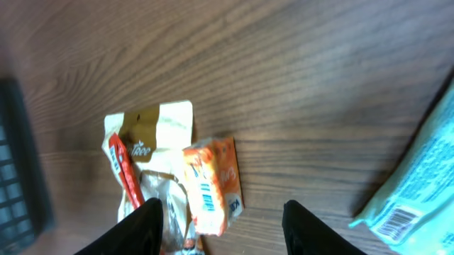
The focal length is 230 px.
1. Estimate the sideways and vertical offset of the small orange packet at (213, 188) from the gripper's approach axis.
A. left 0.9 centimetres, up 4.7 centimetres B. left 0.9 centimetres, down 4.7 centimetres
B.
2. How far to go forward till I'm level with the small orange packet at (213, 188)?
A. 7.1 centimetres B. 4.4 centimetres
A.
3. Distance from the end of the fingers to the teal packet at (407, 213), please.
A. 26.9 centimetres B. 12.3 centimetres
B.
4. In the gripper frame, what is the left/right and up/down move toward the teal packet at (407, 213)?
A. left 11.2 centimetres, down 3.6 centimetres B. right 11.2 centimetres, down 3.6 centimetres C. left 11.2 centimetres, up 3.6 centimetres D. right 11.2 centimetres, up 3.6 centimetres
B.
